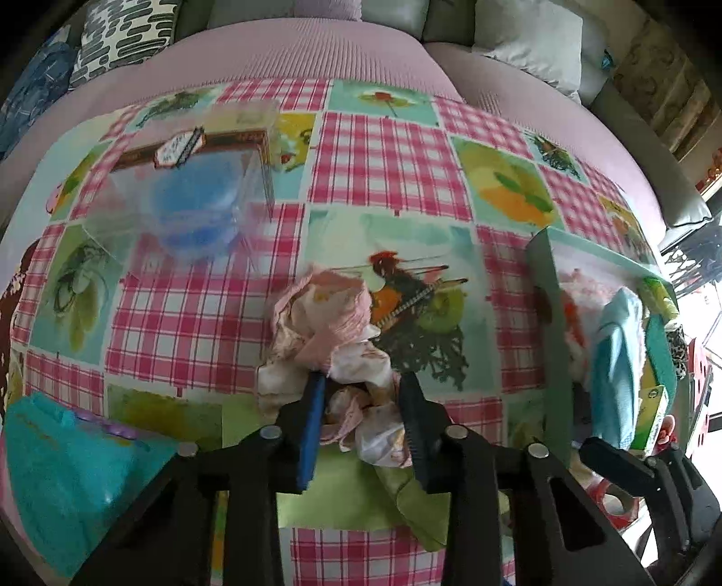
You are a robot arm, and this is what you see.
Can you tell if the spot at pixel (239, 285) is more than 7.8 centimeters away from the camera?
yes

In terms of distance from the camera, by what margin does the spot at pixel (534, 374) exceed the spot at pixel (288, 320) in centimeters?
Roughly 3.0 centimeters farther from the camera.

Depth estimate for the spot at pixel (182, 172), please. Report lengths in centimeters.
Around 9.8 centimeters.

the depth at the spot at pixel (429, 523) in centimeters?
It's 10.5 centimeters away.

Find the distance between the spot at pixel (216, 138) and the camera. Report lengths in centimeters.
About 10.5 centimeters.

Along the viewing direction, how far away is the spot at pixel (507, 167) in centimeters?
About 22.6 centimeters from the camera.

